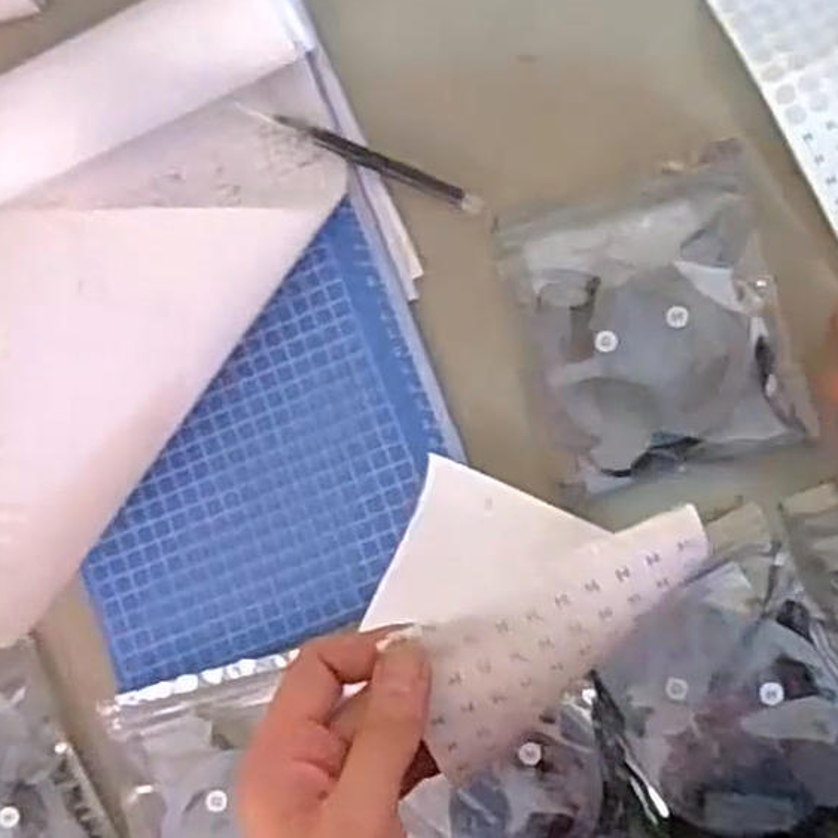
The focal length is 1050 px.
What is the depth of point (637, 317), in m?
0.505
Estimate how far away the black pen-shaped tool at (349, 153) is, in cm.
53.1
